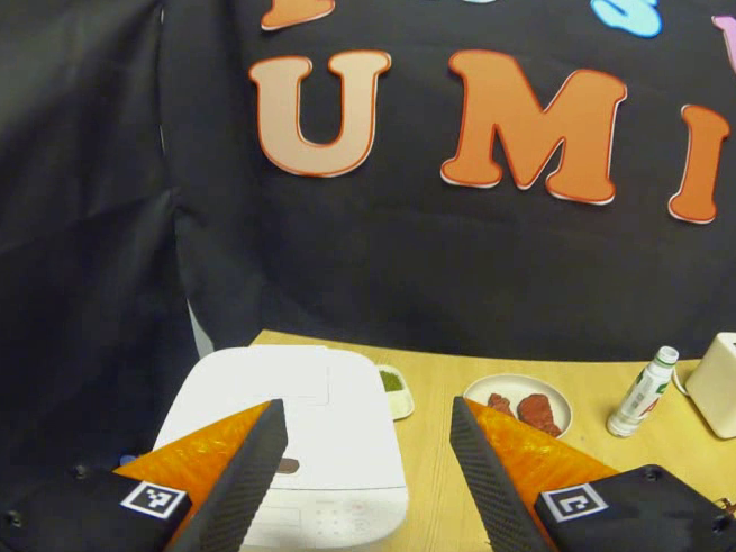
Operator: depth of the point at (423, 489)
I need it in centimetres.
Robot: About 41.1 centimetres.
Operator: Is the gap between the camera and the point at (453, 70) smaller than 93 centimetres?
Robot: Yes.
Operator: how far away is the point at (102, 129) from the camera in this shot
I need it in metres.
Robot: About 0.567 metres.
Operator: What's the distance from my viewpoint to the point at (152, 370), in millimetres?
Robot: About 840 millimetres.
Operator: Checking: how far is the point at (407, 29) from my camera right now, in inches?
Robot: About 21.7 inches.
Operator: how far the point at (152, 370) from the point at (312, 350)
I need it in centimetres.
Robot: About 67.0 centimetres.
